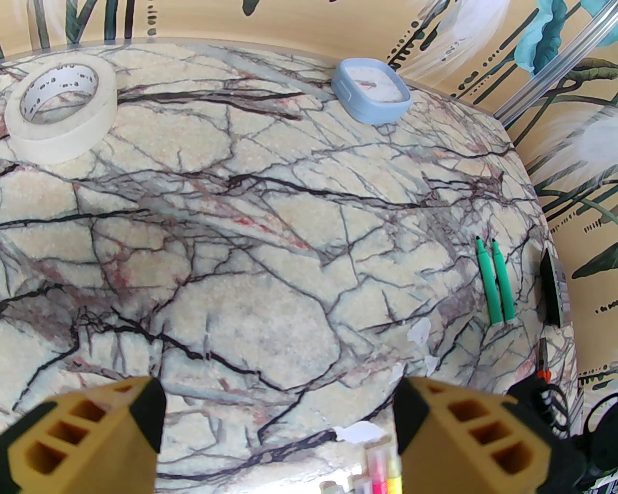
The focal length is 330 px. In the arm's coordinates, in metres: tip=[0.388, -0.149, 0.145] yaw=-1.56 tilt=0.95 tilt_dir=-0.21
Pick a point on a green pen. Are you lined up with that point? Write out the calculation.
Green pen: at (484, 258)
Spot straight below the gripper: (208, 380)
Gap right in the picture ≈ 0.327 m
Gap up in the picture ≈ 0.121 m
Picture right, in the arm's axes = (cos(yaw), sin(yaw)) = (cos(-1.56), sin(-1.56)) = (0.011, -1.000)
Picture up, in the arm's axes = (-sin(yaw), cos(yaw)) = (1.000, 0.011)
Move = gap right × picture right + gap up × picture up = 0.327 × (0.011, -1.000) + 0.121 × (1.000, 0.011) = (0.125, -0.326) m
New position = tip + move = (0.388, -0.149) + (0.125, -0.326) = (0.513, -0.475) m
Length of the move = √(0.125² + (-0.326)²) = 0.349 m
Lined up (within 0.02 m)? 0.349 ≥ 0.02, so no
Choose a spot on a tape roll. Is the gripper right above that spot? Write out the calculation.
Tape roll: at (61, 141)
Spot straight below the gripper: (208, 380)
Gap right in the picture ≈ -0.141 m
Gap up in the picture ≈ 0.161 m
Picture right, in the arm's axes = (cos(yaw), sin(yaw)) = (cos(-1.56), sin(-1.56)) = (0.011, -1.000)
Picture up, in the arm's axes = (-sin(yaw), cos(yaw)) = (1.000, 0.011)
Move = gap right × picture right + gap up × picture up = -0.141 × (0.011, -1.000) + 0.161 × (1.000, 0.011) = (0.159, 0.143) m
New position = tip + move = (0.388, -0.149) + (0.159, 0.143) = (0.547, -0.006) m
Length of the move = √(0.159² + 0.143²) = 0.214 m
Lined up (within 0.02 m)? 0.214 ≥ 0.02, so no
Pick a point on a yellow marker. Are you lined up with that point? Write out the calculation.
Yellow marker: at (393, 467)
Spot straight below the gripper: (208, 380)
Gap right in the picture ≈ 0.154 m
Gap up in the picture ≈ -0.092 m
Picture right, in the arm's axes = (cos(yaw), sin(yaw)) = (cos(-1.56), sin(-1.56)) = (0.011, -1.000)
Picture up, in the arm's axes = (-sin(yaw), cos(yaw)) = (1.000, 0.011)
Move = gap right × picture right + gap up × picture up = 0.154 × (0.011, -1.000) + (-0.092) × (1.000, 0.011) = (-0.090, -0.155) m
New position = tip + move = (0.388, -0.149) + (-0.090, -0.155) = (0.298, -0.304) m
Length of the move = √((-0.090)² + (-0.155)²) = 0.179 m
Lined up (within 0.02 m)? 0.179 ≥ 0.02, so no
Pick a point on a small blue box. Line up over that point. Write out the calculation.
Small blue box: at (368, 110)
Spot straight below the gripper: (208, 380)
Gap right in the picture ≈ 0.155 m
Gap up in the picture ≈ 0.280 m
Picture right, in the arm's axes = (cos(yaw), sin(yaw)) = (cos(-1.56), sin(-1.56)) = (0.011, -1.000)
Picture up, in the arm's axes = (-sin(yaw), cos(yaw)) = (1.000, 0.011)
Move = gap right × picture right + gap up × picture up = 0.155 × (0.011, -1.000) + 0.280 × (1.000, 0.011) = (0.282, -0.152) m
New position = tip + move = (0.388, -0.149) + (0.282, -0.152) = (0.670, -0.301) m
Length of the move = √(0.282² + (-0.152)²) = 0.320 m
Lined up to begin with (within 0.02 m)? 0.320 ≥ 0.02, so no
